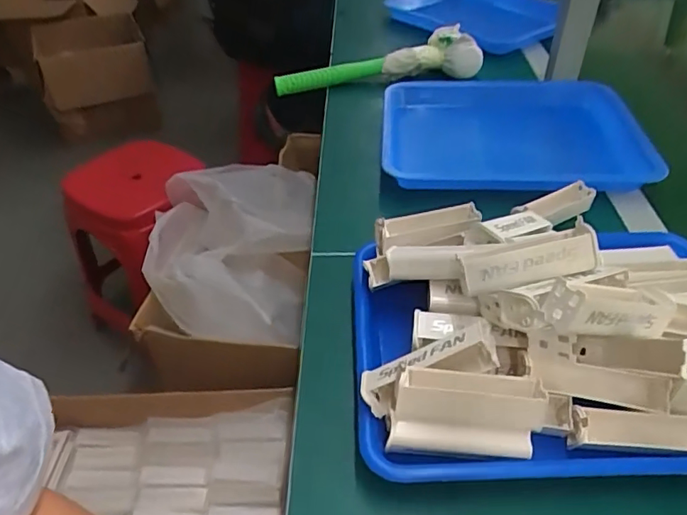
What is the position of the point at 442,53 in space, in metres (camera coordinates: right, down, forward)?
(0.160, -0.330, 0.870)

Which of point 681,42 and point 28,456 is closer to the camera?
point 28,456

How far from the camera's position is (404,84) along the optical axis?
812 millimetres

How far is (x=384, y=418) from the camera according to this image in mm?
403

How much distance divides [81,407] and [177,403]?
0.145m

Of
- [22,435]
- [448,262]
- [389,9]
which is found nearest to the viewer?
[22,435]

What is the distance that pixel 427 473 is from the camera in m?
0.371

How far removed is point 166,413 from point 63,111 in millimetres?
1749

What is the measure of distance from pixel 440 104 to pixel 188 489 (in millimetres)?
683

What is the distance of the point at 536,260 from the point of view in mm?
402

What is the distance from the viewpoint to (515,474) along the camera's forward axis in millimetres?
368

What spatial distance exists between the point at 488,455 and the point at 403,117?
1.853 feet

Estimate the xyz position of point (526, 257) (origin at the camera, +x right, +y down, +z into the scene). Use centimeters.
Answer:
(13.8, 0.0, 40.3)

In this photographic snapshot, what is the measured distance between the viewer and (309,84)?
0.915m

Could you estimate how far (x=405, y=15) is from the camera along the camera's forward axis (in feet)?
3.738

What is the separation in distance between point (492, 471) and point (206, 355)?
631 millimetres

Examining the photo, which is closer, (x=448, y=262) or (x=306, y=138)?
(x=448, y=262)

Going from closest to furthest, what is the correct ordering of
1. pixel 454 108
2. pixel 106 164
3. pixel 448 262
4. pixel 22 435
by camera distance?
pixel 22 435 → pixel 448 262 → pixel 454 108 → pixel 106 164

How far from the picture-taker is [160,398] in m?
0.820

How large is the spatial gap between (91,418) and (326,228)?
0.479m

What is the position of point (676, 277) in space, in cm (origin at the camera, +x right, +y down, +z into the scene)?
(28.6, 1.7, 46.1)

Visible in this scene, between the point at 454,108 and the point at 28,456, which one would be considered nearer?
the point at 28,456

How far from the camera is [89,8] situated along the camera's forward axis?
2.433 meters
